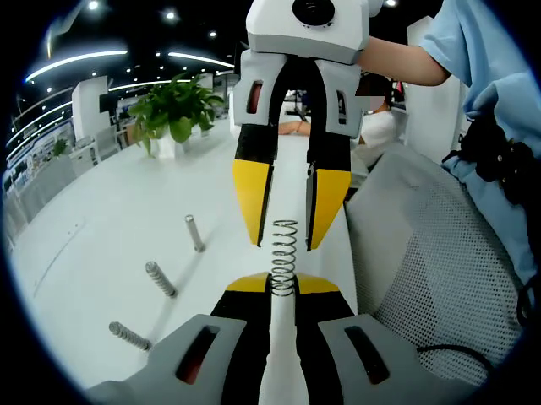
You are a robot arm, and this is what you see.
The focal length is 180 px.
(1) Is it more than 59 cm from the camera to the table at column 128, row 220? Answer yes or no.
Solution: No.
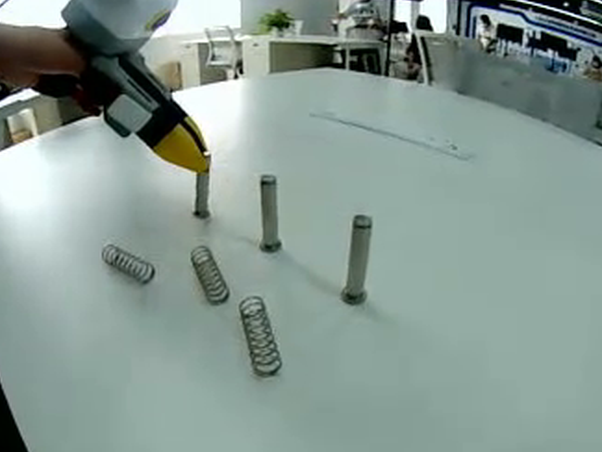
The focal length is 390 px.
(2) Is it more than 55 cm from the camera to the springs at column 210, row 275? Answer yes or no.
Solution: No.
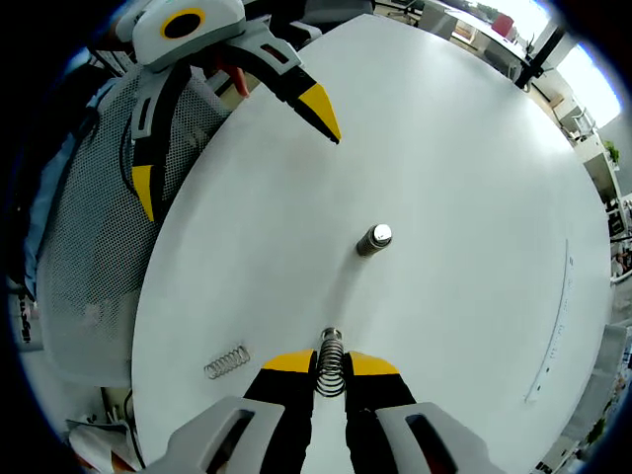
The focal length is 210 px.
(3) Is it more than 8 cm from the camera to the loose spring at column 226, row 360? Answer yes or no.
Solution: Yes.
